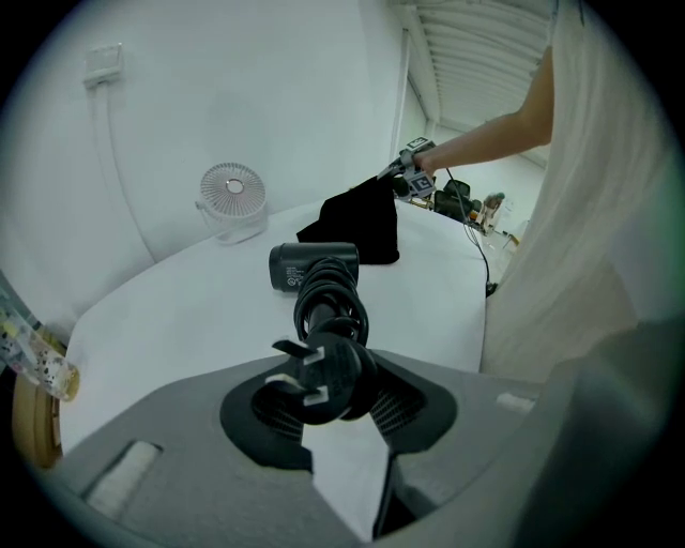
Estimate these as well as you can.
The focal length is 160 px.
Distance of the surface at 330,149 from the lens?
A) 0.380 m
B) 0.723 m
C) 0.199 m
B
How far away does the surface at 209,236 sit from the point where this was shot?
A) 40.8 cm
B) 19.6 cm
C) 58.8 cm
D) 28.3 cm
A
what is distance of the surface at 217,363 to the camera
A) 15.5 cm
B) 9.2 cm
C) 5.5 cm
A
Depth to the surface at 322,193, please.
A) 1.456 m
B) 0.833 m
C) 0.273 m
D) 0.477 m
B
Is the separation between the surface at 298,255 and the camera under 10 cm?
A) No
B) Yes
A
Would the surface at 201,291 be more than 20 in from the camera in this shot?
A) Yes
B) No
B
